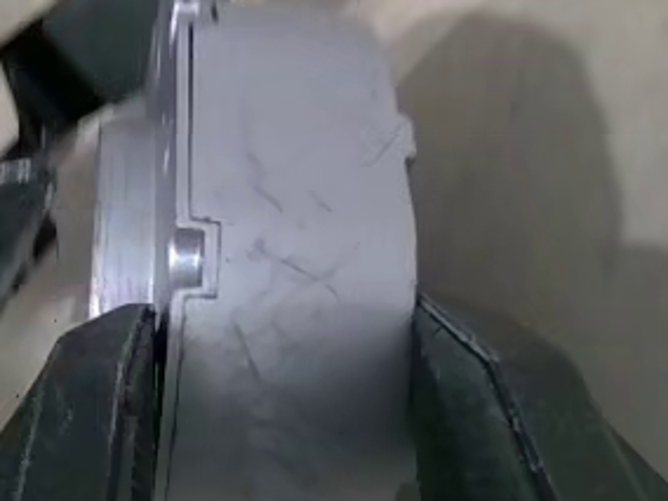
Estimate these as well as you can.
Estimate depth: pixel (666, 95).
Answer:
around 13.9 centimetres
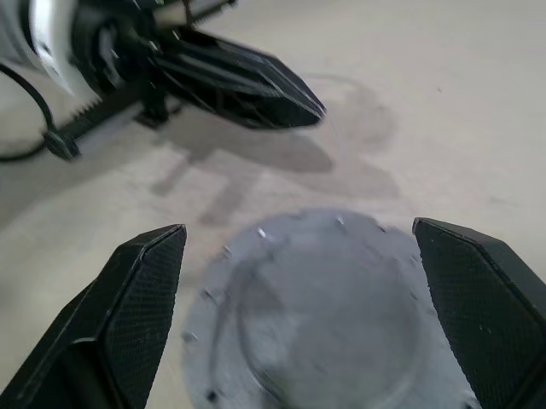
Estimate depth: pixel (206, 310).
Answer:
around 14.9 centimetres
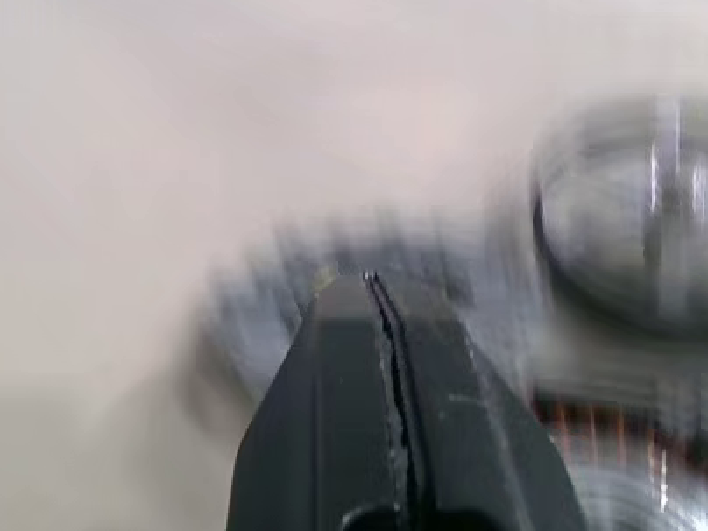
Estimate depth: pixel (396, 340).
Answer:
around 7.5 centimetres
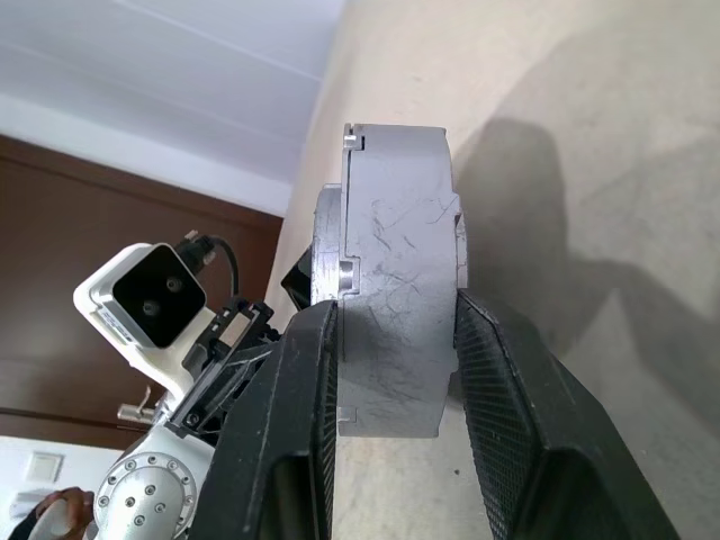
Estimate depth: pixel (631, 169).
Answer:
around 11.2 centimetres
